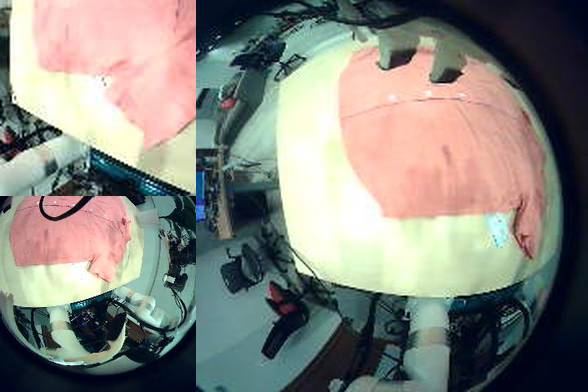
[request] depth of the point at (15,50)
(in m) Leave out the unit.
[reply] 0.618
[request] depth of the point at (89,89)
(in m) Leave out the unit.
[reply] 0.378
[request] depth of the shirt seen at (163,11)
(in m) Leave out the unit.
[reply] 0.236
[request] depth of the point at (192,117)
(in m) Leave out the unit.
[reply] 0.220
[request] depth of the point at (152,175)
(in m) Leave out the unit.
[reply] 0.298
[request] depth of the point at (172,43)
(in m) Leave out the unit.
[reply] 0.237
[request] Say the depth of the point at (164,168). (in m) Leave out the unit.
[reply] 0.278
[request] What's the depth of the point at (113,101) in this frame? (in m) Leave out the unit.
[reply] 0.293
